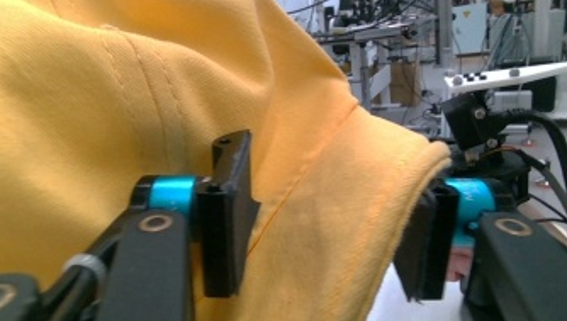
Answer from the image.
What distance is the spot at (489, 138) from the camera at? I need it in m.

About 0.227 m.

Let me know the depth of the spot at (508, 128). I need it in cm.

About 23.1 cm.

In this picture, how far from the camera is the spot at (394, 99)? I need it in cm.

About 324.0 cm.

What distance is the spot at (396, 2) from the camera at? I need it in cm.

About 223.4 cm.

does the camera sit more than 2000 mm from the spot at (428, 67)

Yes.

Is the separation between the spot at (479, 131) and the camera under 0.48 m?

Yes.

